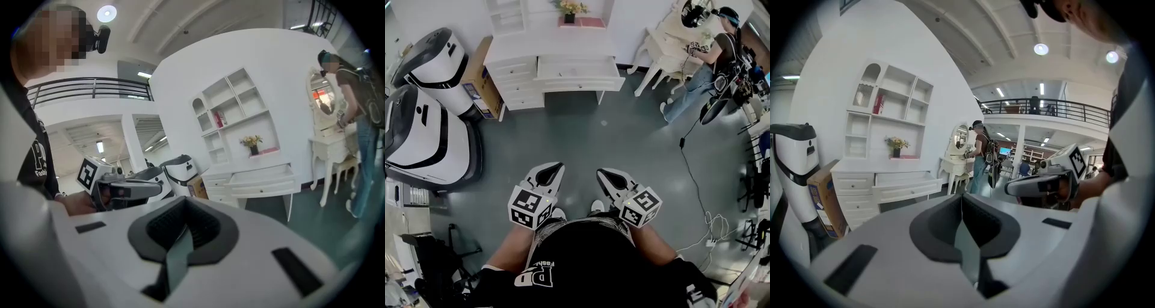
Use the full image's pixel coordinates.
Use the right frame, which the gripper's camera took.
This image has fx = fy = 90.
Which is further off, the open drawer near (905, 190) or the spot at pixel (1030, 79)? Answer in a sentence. Between the open drawer near (905, 190) and the spot at pixel (1030, 79), the more distant from the lens is the spot at pixel (1030, 79).
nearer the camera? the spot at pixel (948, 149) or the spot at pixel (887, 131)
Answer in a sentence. The nearer to the camera, of the spot at pixel (948, 149) and the spot at pixel (887, 131), is the spot at pixel (887, 131).
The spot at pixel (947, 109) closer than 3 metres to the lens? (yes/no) Yes
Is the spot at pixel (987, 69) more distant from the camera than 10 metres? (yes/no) No
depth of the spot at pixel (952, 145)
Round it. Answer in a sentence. The distance from the camera to the spot at pixel (952, 145) is 1.9 metres.
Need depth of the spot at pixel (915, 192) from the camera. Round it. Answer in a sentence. Measured from the camera, the spot at pixel (915, 192) is 0.7 metres away.
